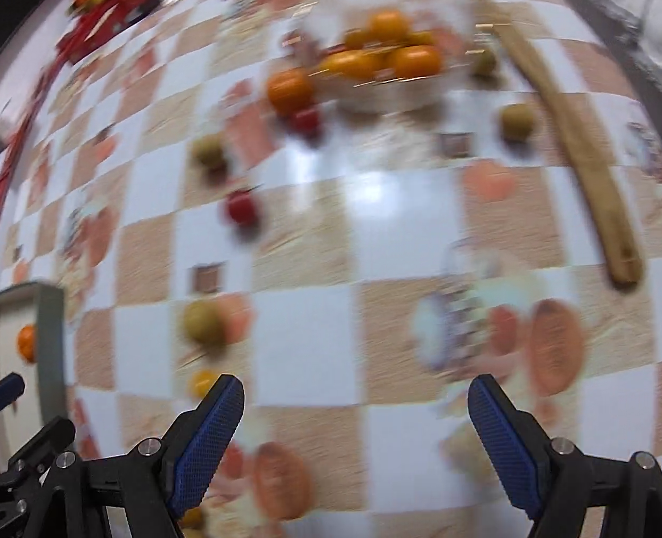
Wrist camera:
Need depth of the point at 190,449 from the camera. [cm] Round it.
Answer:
I'd say 7 centimetres.
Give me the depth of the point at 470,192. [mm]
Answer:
About 178 millimetres.
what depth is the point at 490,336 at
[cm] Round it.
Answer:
Roughly 16 centimetres from the viewpoint.
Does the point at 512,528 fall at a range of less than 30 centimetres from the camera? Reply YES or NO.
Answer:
YES
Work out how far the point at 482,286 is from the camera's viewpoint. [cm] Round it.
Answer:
The depth is 16 centimetres.
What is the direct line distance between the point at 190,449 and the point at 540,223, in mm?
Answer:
200 millimetres or so.
